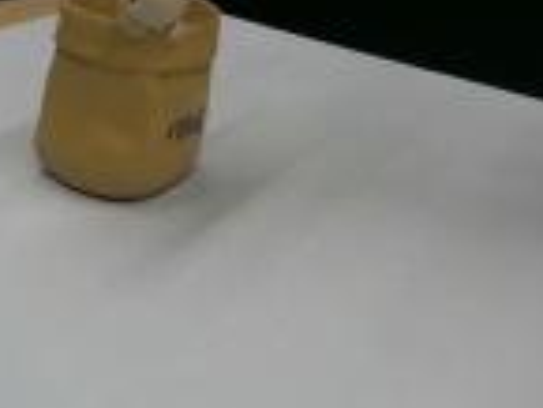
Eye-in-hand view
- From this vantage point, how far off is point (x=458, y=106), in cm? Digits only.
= 57.5
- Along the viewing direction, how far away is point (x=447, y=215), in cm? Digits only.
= 41.7
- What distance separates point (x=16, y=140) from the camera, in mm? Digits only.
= 410
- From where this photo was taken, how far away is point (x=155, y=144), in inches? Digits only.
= 14.1
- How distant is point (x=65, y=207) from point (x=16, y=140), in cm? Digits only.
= 7.5
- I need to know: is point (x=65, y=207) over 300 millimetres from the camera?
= Yes
